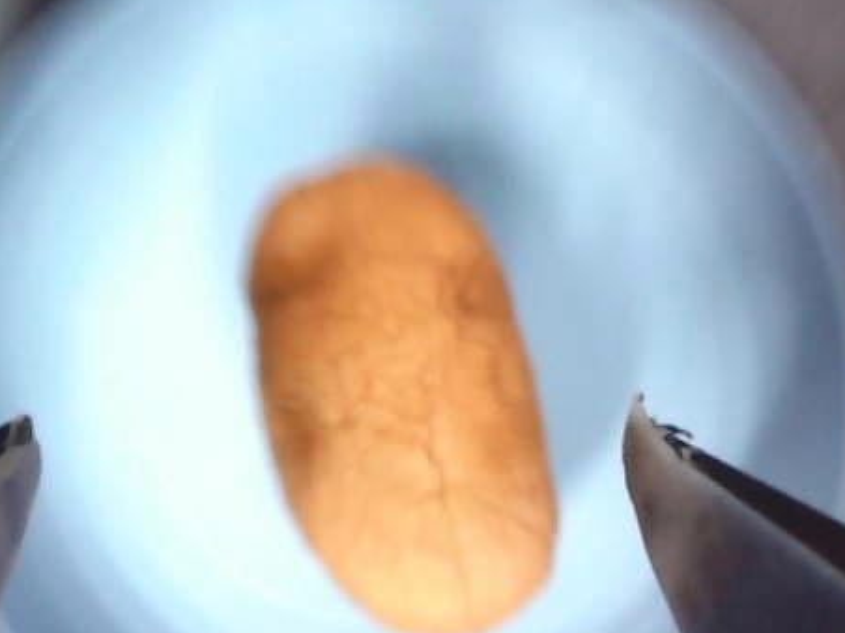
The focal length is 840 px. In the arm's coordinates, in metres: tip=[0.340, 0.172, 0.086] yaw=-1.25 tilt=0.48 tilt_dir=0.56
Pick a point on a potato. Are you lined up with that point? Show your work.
Potato: at (401, 385)
Where the gripper would land: (349, 429)
Error right in the picture ≈ 0.009 m
Error up in the picture ≈ 0.009 m
Picture right, in the arm's axes = (cos(yaw), sin(yaw)) = (cos(-1.25), sin(-1.25)) = (0.315, -0.949)
Picture up, in the arm's axes = (-sin(yaw), cos(yaw)) = (0.949, 0.315)
Move = error right × picture right + error up × picture up = 0.009 × (0.315, -0.949) + 0.009 × (0.949, 0.315) = (0.011, -0.006) m
New position = tip + move = (0.340, 0.172) + (0.011, -0.006) = (0.351, 0.166) m
Length of the move = √(0.011² + (-0.006)²) = 0.013 m
Lined up (within 0.02 m)? 0.013 < 0.02, so yes
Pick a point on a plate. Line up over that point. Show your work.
Plate: at (101, 260)
Where the gripper would land: (349, 429)
Error right in the picture ≈ -0.067 m
Error up in the picture ≈ 0.036 m
Picture right, in the arm's axes = (cos(yaw), sin(yaw)) = (cos(-1.25), sin(-1.25)) = (0.315, -0.949)
Picture up, in the arm's axes = (-sin(yaw), cos(yaw)) = (0.949, 0.315)
Move = error right × picture right + error up × picture up = -0.067 × (0.315, -0.949) + 0.036 × (0.949, 0.315) = (0.013, 0.075) m
New position = tip + move = (0.340, 0.172) + (0.013, 0.075) = (0.353, 0.247) m
Length of the move = √(0.013² + 0.075²) = 0.076 m
Lined up already (within 0.02 m)? 0.076 ≥ 0.02, so no
